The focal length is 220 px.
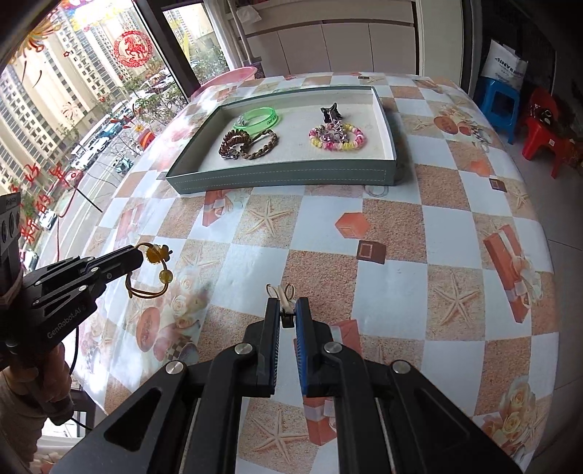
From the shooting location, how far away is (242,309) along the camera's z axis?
0.626 ft

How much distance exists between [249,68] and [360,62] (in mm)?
710

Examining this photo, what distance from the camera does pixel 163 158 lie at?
0.363m

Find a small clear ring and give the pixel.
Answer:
(377, 190)

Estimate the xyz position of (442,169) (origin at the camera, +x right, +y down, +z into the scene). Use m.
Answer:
(0.188, -0.095, 0.208)

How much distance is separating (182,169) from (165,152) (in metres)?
0.139

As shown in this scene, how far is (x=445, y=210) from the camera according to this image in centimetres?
18.4

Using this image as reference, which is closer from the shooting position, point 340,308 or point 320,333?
point 320,333

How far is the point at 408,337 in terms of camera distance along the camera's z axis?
0.145m

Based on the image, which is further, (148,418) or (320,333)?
(320,333)

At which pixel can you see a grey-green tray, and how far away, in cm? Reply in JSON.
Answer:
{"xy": [284, 179], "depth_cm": 23.9}

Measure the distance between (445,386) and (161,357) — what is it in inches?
10.19

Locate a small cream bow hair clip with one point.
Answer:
[281, 292]

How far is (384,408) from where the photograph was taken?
0.055m

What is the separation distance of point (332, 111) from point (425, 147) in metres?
0.141

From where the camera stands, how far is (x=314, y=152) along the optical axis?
262 millimetres

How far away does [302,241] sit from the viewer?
20.9cm

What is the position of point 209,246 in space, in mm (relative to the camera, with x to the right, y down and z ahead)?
(-82, -3, 234)

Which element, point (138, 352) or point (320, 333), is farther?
point (138, 352)

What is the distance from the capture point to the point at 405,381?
5.4 cm
